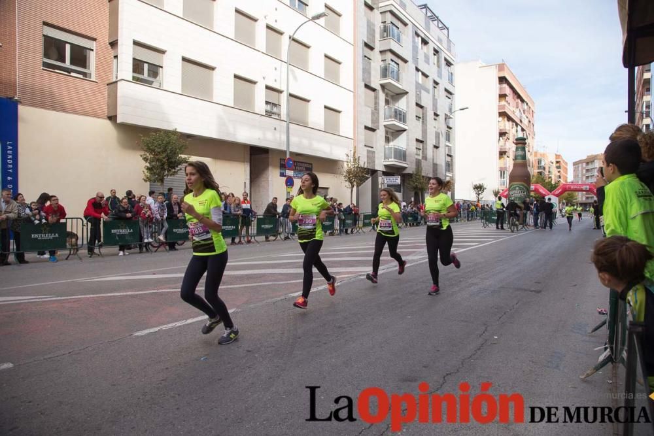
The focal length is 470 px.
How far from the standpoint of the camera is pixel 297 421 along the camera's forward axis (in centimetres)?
302

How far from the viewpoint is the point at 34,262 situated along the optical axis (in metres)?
12.0

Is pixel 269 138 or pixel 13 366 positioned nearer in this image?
pixel 13 366

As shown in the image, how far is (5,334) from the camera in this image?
5.00 metres

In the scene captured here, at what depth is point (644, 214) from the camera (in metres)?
2.94

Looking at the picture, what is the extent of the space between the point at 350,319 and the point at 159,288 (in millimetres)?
3624

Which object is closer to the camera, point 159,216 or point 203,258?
point 203,258

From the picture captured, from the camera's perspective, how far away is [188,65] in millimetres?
21984

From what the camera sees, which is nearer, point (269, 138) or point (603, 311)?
point (603, 311)

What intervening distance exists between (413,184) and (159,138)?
26.4 metres

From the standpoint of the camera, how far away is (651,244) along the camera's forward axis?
9.53 ft

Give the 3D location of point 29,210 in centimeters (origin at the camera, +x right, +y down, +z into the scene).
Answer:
(-807, -20, 1266)

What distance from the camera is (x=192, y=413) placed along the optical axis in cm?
311

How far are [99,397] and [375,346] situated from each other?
2.41m

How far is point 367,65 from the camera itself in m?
36.0

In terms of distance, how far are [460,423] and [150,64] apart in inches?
817

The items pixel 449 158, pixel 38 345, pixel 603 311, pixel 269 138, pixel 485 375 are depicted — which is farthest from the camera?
pixel 449 158

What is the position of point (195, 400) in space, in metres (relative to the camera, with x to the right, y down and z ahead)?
(-0.94, 1.30, 3.31)

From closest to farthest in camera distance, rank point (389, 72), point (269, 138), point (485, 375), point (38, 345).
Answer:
point (485, 375) < point (38, 345) < point (269, 138) < point (389, 72)

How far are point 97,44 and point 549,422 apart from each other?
68.2 ft

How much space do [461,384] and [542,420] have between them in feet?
2.13

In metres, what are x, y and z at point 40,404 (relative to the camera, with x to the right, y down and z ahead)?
(-2.01, 1.30, 3.27)

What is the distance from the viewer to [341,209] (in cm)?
2450
